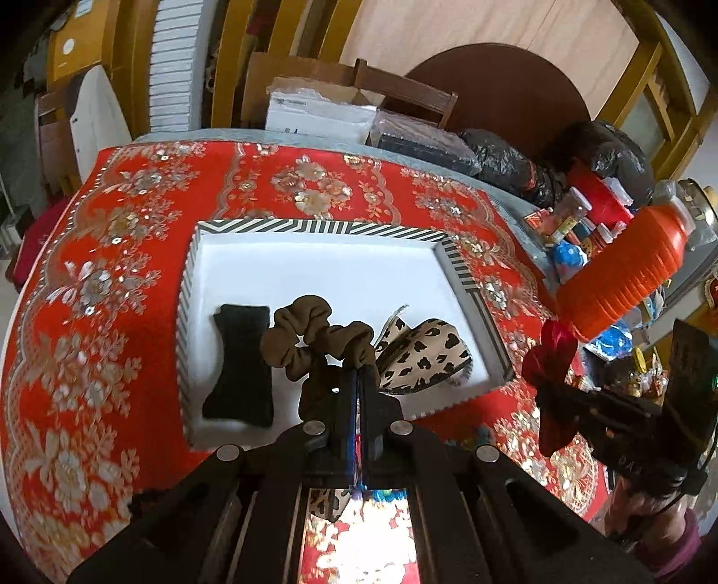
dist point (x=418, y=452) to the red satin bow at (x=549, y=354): 17.0 cm
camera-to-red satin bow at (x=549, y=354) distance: 17.6 cm
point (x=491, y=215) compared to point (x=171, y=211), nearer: point (x=171, y=211)
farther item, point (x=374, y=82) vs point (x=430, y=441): point (x=374, y=82)
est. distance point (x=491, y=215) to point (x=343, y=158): 34.9 cm
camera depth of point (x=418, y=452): 6.7 cm
